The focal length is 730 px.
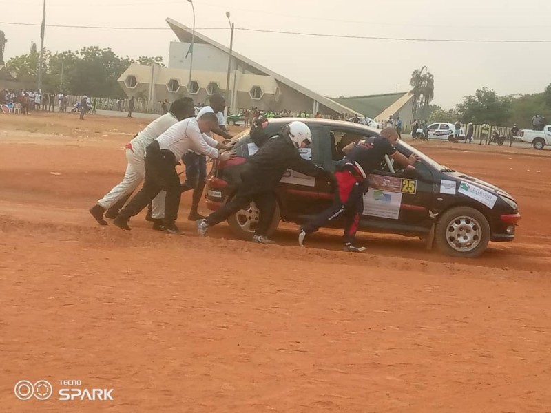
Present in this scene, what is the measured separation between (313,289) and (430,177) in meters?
3.14

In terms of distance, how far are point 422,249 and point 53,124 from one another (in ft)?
97.1

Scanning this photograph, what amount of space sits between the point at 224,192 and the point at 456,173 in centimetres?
310

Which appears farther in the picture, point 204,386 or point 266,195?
point 266,195

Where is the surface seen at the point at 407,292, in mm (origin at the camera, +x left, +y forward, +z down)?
(-1276, 7082, 836)

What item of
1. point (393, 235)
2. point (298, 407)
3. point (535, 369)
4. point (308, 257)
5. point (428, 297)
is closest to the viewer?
point (298, 407)

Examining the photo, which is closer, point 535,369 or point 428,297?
point 535,369

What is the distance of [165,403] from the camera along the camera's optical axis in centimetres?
405

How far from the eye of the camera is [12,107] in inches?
1834

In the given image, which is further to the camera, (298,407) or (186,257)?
(186,257)

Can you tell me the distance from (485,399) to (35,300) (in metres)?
3.54

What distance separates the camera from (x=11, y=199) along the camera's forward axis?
11992mm

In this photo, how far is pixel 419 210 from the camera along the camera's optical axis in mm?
9336

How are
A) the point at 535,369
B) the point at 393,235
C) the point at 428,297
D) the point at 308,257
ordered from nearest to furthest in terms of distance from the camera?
the point at 535,369, the point at 428,297, the point at 308,257, the point at 393,235

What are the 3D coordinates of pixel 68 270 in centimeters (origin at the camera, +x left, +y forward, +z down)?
(196, 692, 61)

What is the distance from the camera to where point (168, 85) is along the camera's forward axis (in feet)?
253

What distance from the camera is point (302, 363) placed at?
486cm

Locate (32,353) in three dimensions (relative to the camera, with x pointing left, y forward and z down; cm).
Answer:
(157, 471, 95)

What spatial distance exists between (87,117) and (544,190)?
38.5 m

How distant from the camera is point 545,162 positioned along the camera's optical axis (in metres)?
31.8

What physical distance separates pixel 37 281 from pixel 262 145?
3.81 m

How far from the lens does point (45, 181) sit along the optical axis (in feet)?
45.6

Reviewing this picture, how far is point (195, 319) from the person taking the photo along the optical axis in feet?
18.6
